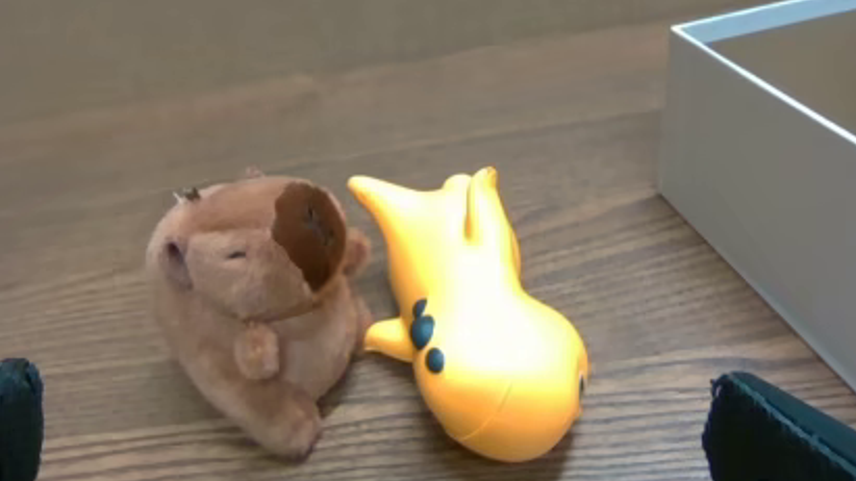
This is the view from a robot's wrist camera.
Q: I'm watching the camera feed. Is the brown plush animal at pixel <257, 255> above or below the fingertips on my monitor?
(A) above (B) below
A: (A) above
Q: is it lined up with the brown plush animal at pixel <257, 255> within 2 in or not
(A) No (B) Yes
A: (A) No
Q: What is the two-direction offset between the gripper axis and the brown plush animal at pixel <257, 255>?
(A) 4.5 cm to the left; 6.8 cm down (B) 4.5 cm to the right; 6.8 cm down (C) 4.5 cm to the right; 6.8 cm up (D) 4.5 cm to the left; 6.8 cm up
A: (A) 4.5 cm to the left; 6.8 cm down
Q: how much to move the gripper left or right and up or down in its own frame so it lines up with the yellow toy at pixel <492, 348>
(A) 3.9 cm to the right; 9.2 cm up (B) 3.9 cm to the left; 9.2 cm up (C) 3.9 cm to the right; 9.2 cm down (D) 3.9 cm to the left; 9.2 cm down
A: (C) 3.9 cm to the right; 9.2 cm down
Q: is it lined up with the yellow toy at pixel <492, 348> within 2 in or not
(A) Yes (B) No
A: (B) No
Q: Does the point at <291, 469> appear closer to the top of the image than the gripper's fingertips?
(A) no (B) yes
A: (A) no
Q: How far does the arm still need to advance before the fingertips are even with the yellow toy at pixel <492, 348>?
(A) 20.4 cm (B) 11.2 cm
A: (B) 11.2 cm
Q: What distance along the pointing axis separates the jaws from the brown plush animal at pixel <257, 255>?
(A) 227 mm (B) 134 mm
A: (B) 134 mm
